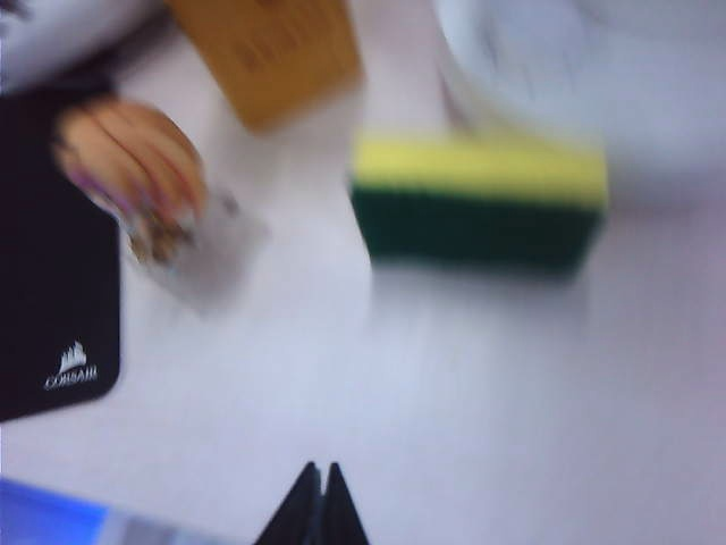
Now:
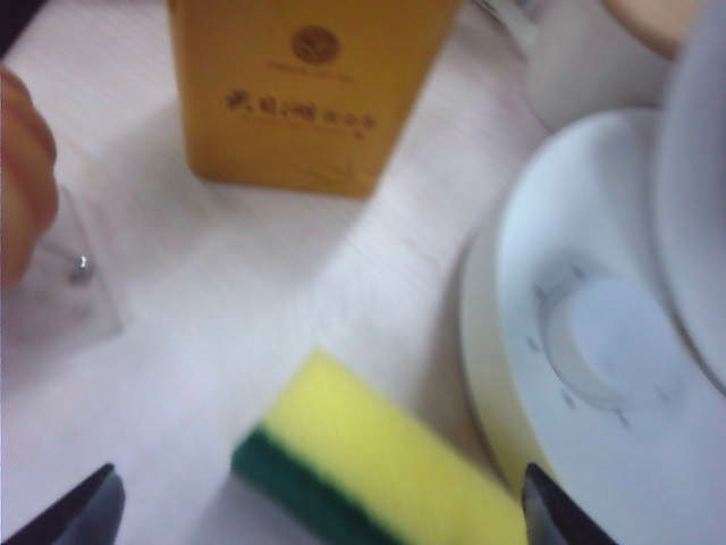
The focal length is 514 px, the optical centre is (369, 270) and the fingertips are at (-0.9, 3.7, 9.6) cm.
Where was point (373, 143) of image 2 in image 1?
[338, 36]
